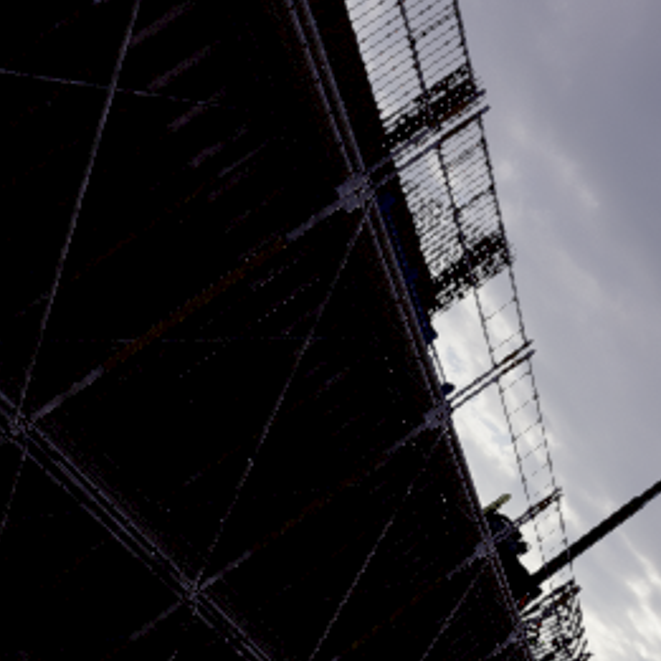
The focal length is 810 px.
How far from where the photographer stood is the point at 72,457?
27.4 ft

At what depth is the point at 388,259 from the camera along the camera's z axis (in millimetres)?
8959

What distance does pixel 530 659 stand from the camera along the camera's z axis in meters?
18.6

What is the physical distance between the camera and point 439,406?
35.1ft

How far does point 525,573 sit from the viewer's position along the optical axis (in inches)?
1098
